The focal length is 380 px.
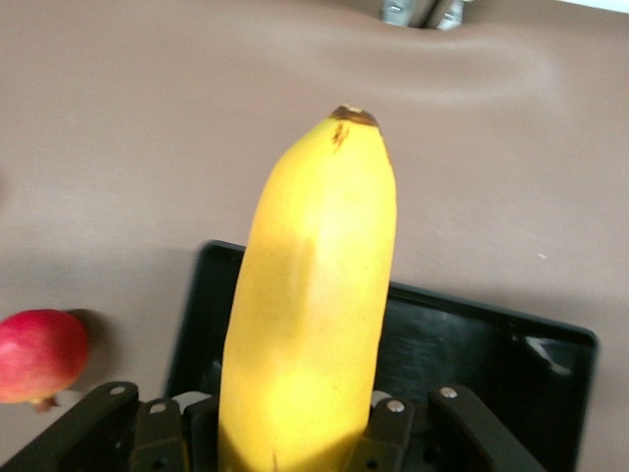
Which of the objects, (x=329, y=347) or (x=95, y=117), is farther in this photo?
(x=95, y=117)

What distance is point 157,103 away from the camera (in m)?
0.383

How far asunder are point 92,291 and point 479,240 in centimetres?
39.3

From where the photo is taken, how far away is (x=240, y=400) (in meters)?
0.101

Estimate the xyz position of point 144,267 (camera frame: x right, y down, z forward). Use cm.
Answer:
(-17.1, 2.7, 37.5)

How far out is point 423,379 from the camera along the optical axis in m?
0.385

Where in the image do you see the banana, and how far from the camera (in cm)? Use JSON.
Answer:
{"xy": [310, 295], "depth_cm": 9.8}

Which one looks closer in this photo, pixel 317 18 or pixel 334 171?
pixel 334 171

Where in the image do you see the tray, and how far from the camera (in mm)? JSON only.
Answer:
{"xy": [482, 344], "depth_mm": 387}

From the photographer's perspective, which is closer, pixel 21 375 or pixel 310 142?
pixel 310 142

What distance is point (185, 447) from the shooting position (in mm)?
89

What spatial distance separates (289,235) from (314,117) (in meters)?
0.316

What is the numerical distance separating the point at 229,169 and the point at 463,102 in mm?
256

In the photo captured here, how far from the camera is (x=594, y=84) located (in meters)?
0.413

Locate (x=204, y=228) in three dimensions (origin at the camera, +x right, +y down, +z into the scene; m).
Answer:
(-0.113, -0.012, 0.380)

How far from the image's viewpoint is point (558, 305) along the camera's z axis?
39.8cm

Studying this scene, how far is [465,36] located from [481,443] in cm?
42.7

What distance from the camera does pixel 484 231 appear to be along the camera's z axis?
0.397 metres

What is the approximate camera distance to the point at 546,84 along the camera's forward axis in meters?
0.409
